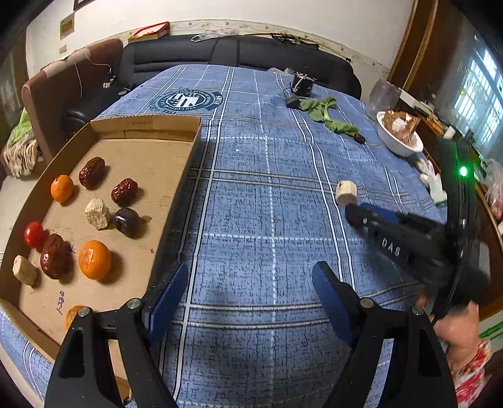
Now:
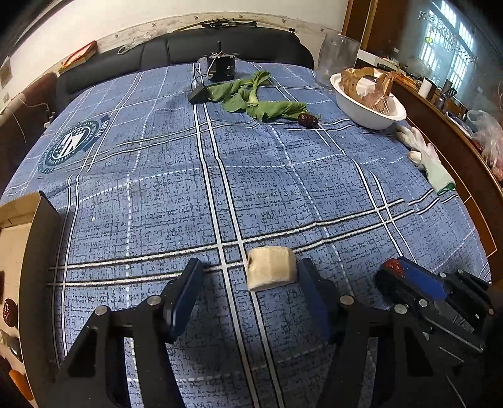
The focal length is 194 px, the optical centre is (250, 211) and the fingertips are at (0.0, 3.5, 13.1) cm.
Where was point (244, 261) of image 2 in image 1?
[331, 190]
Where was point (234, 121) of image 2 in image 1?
[318, 127]
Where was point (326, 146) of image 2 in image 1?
[369, 154]
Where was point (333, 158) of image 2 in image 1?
[372, 161]
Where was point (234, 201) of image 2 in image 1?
[325, 165]
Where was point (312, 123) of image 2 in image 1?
[362, 140]
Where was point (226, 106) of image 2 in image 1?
[311, 116]
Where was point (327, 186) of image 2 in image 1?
[368, 174]
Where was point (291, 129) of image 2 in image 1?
[350, 140]
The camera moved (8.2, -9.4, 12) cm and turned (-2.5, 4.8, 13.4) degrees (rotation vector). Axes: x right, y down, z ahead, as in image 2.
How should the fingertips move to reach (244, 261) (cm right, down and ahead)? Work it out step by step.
In image 1: (331, 190)
Lens distortion: small
With the camera's turn undone = (331, 190) rotated by (2.5, -4.8, -13.4) degrees = (305, 166)
Parallax in y = 166 - 261 = -95 px
Pixels from centre = 166 - 211 = -45 px
Depth = (focal length * move down - pixels from centre * move ahead) / parallax = (194 * (-9.4) - (-45) * 12) / (-95) = (-1823.6 - (-540)) / (-95) = -1283.6 / (-95) = 13.5 cm
Right of the camera = (x - centre x) * depth / focal length = (244 - 250) * 13.5 / 194 = -0.4 cm
Down from the camera = (y - centre y) * depth / focal length = (261 - 211) * 13.5 / 194 = 3.5 cm
From the fingertips = (right, down, depth) - fingertips = (-0.4, 3.5, 13.5) - (0.0, 3.5, 13.1) = (-0.4, 0.0, 0.4) cm
Between the fingers? yes
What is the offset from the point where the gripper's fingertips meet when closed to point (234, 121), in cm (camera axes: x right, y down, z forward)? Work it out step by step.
In image 1: (318, 127)
Lens distortion: too large to triangulate
Depth ≈ 22.4 cm
Right of the camera ≈ -2.0 cm
Down from the camera ≈ -11.2 cm
From the fingertips = (right, down, depth) - fingertips = (-2.0, -11.2, 22.4) - (0.0, 3.5, 13.1) = (-2.0, -14.7, 9.3) cm
Between the fingers? no
